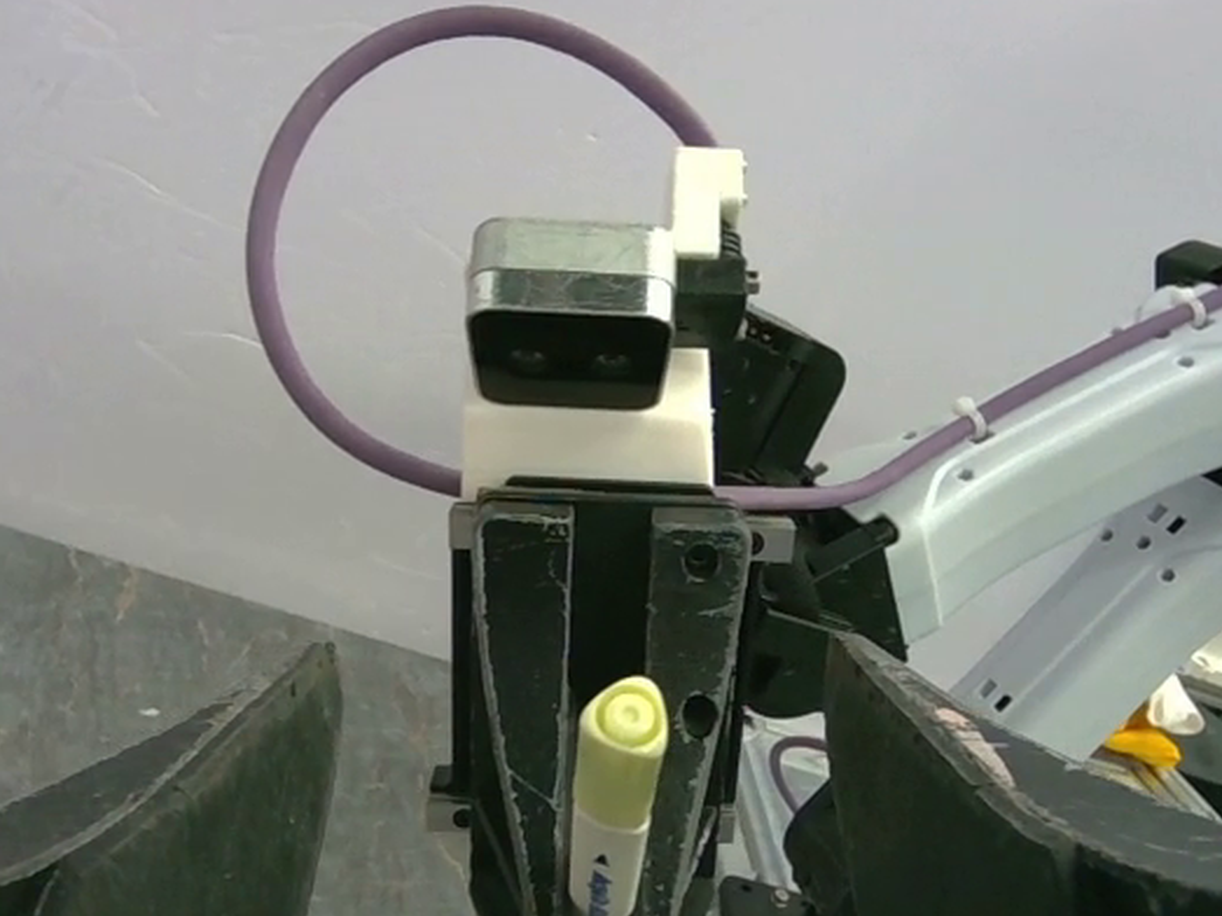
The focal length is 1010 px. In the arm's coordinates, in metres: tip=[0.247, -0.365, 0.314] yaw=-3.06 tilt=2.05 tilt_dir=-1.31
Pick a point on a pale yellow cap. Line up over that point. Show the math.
Pale yellow cap: pixel (622, 725)
Spot straight below the gripper: below the picture
Error right in the picture: about 0.007 m
Error up in the picture: about -0.011 m, ignoring height (the point only appears above the landing spot because of the viewpoint)
Picture right, in the arm's axes = (cos(yaw), sin(yaw)) = (cos(-3.06), sin(-3.06)) = (-0.997, -0.082)
Picture up, in the arm's axes = (-sin(yaw), cos(yaw)) = (0.082, -0.997)
Move = error right * picture right + error up * picture up = 0.007 * (-0.997, -0.082) + (-0.011) * (0.082, -0.997) = (-0.008, 0.010) m
Target = tip + move = (0.247, -0.365) + (-0.008, 0.010) = (0.239, -0.355) m
Distance to move = sqrt((-0.008)^2 + 0.010^2) = 0.013 m
Lined up to begin with (within 0.02 m)? 0.013 < 0.02, so yes
